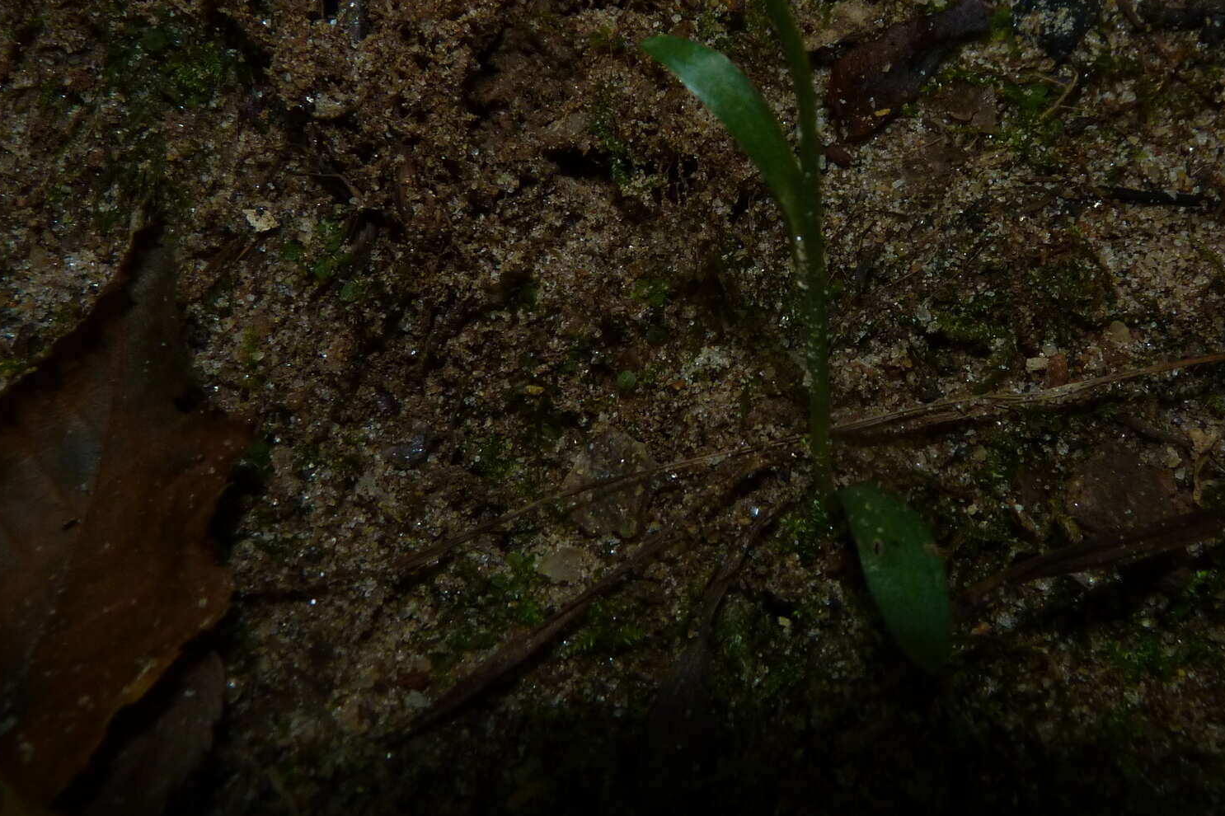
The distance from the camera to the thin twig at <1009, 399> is 11.3 cm.
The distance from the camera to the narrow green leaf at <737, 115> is 9.1 cm.
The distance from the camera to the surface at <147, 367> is 10.6 cm.
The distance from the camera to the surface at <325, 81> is 11.5 cm.
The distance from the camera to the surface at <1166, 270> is 11.6 cm.
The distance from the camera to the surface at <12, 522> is 9.8 cm.
